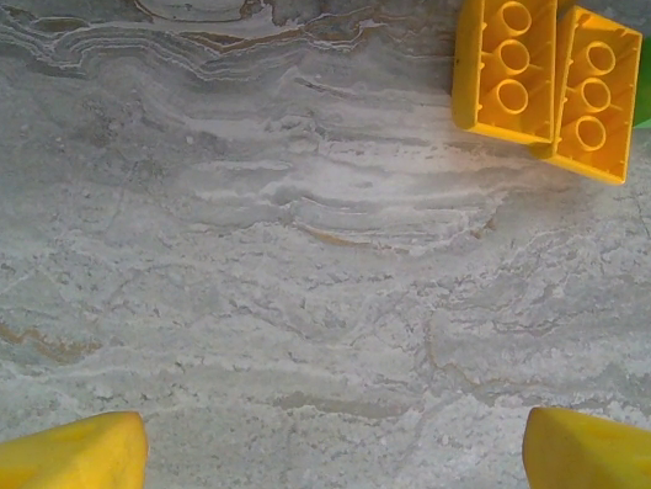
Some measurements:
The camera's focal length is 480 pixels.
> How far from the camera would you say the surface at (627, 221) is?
20.2 cm
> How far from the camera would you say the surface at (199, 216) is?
16.2 cm
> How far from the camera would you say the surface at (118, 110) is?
16.2 cm
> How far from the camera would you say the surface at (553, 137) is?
17.3 cm
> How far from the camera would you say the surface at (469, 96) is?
17.4 cm
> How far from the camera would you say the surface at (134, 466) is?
8.9 cm
